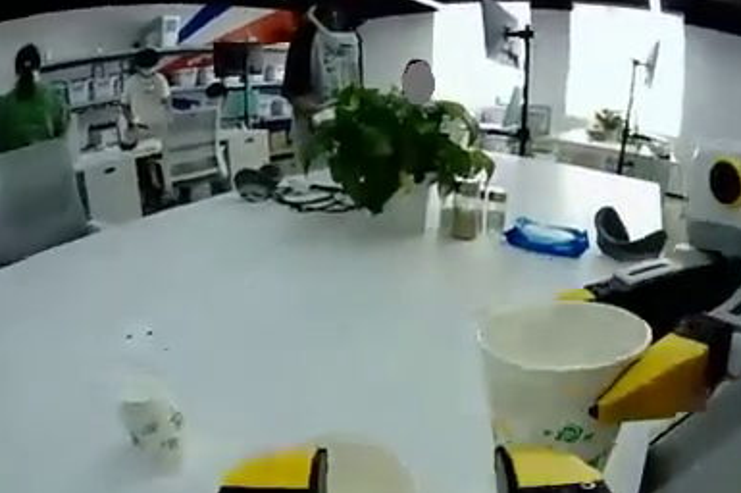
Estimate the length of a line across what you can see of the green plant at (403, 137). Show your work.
Real size ≈ 31.4 cm
Edges: (327, 161), (470, 117)
Size in the image = √((470 - 327)² + (161 - 117)²) = 150 px
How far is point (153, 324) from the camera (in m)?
0.498
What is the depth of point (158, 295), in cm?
57.3
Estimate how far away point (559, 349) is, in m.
0.176
